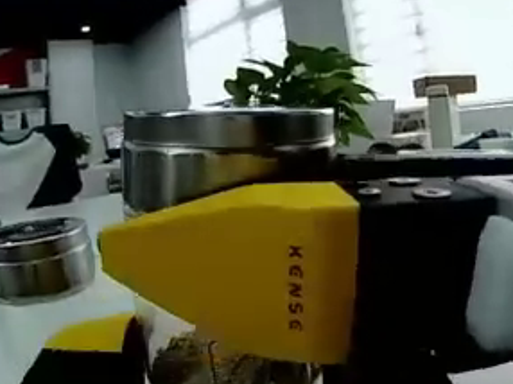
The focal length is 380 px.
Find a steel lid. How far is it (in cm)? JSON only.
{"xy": [228, 153], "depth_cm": 7.0}
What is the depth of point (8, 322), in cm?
12.5
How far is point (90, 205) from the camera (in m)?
0.974
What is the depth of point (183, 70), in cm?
442.8
